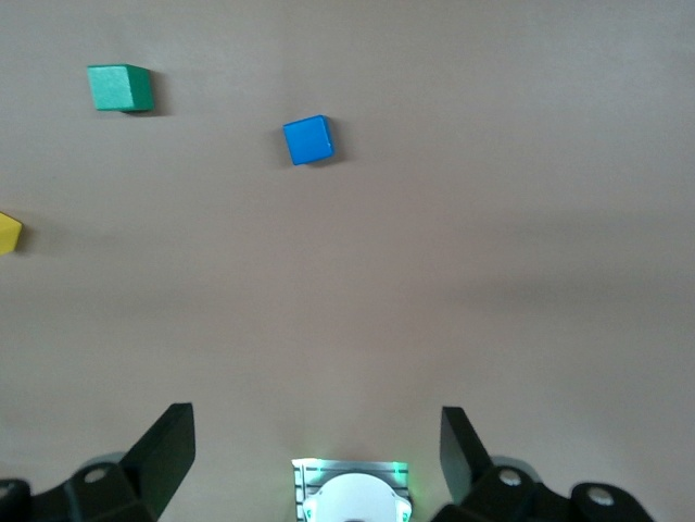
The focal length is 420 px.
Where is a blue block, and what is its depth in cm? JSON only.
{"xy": [310, 144], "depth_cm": 50.4}
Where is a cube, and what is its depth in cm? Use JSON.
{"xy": [119, 86], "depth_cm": 48.6}
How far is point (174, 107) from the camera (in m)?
0.54
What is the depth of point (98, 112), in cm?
54.7
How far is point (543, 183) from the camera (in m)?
0.55
